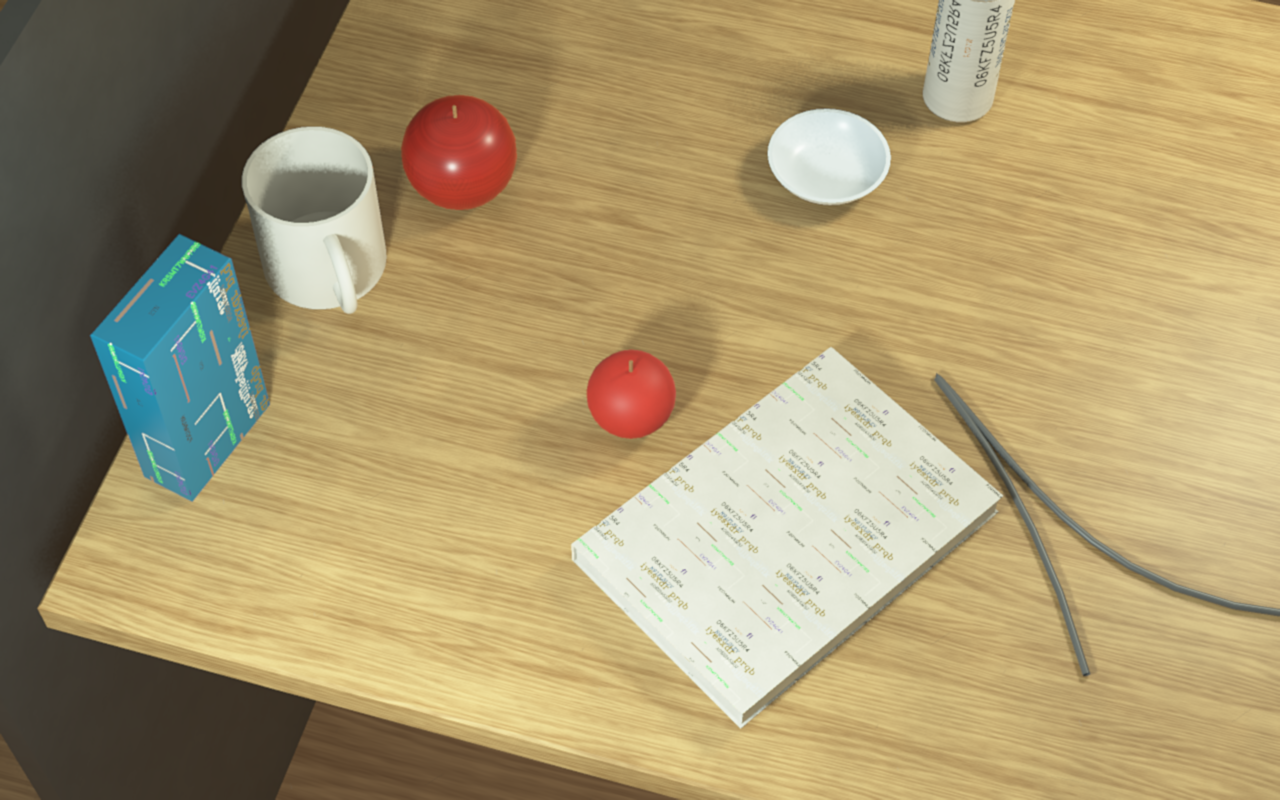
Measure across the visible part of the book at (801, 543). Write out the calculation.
True span ~ 16.2 cm
Opposite edges: (712, 437), (866, 621)
Span in the image = sqrt((866 - 712)**2 + (621 - 437)**2) = 240 px
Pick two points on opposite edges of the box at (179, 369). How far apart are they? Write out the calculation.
True span ~ 10.0 cm
Opposite edges: (113, 395), (253, 342)
Span in the image = sqrt((253 - 113)**2 + (395 - 342)**2) = 150 px
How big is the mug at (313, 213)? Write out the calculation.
True span ~ 12.6 cm
Opposite edges: (299, 128), (329, 307)
Span in the image = sqrt((329 - 299)**2 + (307 - 128)**2) = 181 px
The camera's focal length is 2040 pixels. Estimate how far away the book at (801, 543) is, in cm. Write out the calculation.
Distance = focal length * true span / span in the image = 2040 * 16.2 / 240 = 137.7 cm
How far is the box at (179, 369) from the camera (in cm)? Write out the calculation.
Distance = focal length * true span / span in the image = 2040 * 10.0 / 150 = 136.0 cm
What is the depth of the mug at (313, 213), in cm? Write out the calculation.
Distance = focal length * true span / span in the image = 2040 * 12.6 / 181 = 142.0 cm
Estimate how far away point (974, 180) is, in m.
1.503
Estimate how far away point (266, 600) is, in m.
1.308
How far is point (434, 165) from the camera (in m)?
1.431
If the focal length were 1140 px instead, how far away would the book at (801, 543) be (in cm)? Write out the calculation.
Distance = focal length * true span / span in the image = 1140 * 16.2 / 240 = 77.0 cm
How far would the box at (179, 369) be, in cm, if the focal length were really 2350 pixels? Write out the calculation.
Distance = focal length * true span / span in the image = 2350 * 10.0 / 150 = 156.7 cm
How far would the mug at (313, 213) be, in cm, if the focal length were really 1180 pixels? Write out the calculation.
Distance = focal length * true span / span in the image = 1180 * 12.6 / 181 = 82.1 cm
